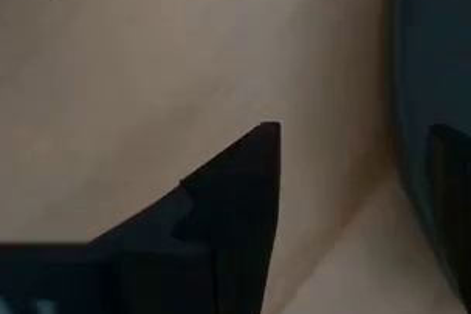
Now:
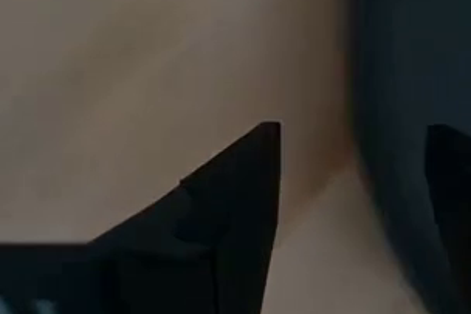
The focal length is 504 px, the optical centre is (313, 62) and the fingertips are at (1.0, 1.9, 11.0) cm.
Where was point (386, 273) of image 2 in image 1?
[422, 287]
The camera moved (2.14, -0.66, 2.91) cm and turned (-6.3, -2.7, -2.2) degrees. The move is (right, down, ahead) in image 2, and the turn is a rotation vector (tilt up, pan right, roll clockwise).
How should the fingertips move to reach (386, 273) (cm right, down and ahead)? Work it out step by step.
Same point in image 1: (422, 287)
Lens distortion: small
Corrected for the turn = (422, 287) rotated by (6.3, 2.7, 2.2) degrees = (435, 230)
Parallax in x = 435 − 386 = 49 px
Pixels from centre = 435 − 313 = 122 px
Depth = (focal length × move right − pixels from centre × move ahead) / parallax = (504 × 2.14 − 122 × 2.91) / 49 = (1078.56 − 355.02) / 49 = 723.54 / 49 = 14.8 cm
Right of the camera = (x − centre x) × depth / focal length = (386 − 313) × 14.8 / 504 = 2.1 cm
Down from the camera = (y − centre y) × depth / focal length = (273 − 62) × 14.8 / 504 = 6.2 cm
From the fingertips = (right, down, depth) − fingertips = (2.1, 6.2, 14.8) − (1.0, 1.9, 11.0) = (1.1, 4.3, 3.8) cm
Between the fingers? no
